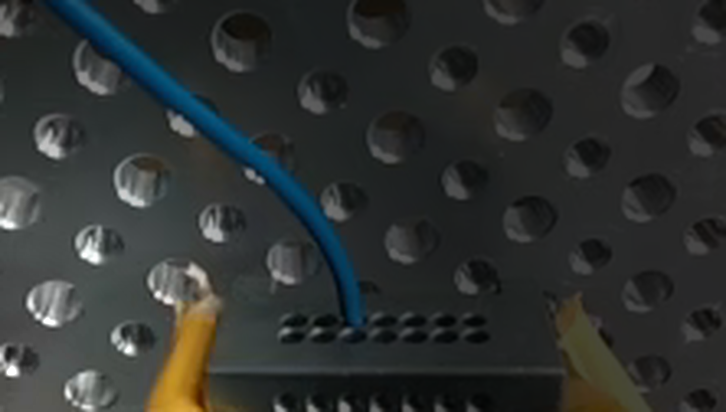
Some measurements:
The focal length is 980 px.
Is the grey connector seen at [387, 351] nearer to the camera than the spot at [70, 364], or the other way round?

The grey connector seen at [387, 351]

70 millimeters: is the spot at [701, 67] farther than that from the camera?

Yes

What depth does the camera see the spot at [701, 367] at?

188 millimeters

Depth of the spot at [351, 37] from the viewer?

144 millimeters

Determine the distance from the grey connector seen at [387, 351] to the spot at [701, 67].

73 millimeters

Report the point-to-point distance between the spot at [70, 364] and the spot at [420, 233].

65 millimeters

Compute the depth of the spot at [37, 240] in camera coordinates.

158 millimeters

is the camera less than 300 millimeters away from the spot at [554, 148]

Yes

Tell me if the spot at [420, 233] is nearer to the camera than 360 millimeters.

Yes

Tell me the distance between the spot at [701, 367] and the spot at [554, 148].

60 millimeters

